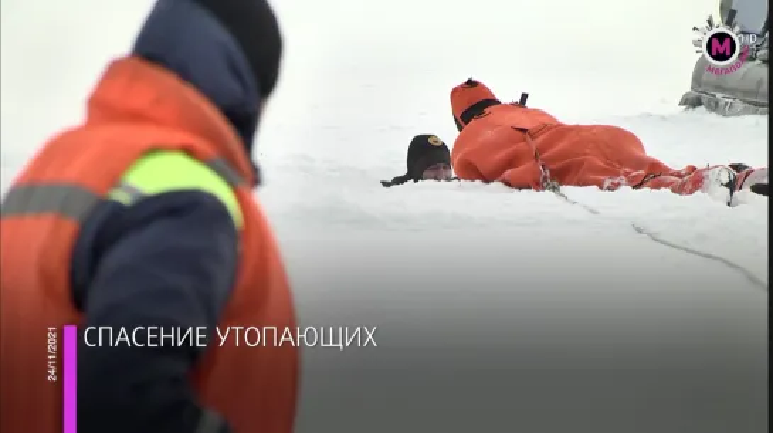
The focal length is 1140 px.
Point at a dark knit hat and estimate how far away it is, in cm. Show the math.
Position in the image: (421, 158)
Opposite edges: (387, 186), (441, 141)
Size in the image = sqrt((441 - 387)**2 + (186 - 141)**2) = 70 px
True size ~ 30.3 cm
Distance = focal length * true size / size in the image = 1140 * 30.3 / 70 = 493.5 cm
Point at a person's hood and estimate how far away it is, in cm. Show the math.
Position in the image: (470, 101)
Opposite edges: (454, 118), (485, 85)
Size in the image = sqrt((485 - 454)**2 + (118 - 85)**2) = 45 px
True size ~ 19.4 cm
Distance = focal length * true size / size in the image = 1140 * 19.4 / 45 = 491.5 cm
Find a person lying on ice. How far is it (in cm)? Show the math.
Position in the image: (570, 152)
Opposite edges: (457, 127), (766, 192)
Size in the image = sqrt((766 - 457)**2 + (192 - 127)**2) = 316 px
True size ~ 136.4 cm
Distance = focal length * true size / size in the image = 1140 * 136.4 / 316 = 492.1 cm
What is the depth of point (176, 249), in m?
3.480
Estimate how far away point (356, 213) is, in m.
4.801
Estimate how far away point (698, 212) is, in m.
4.790
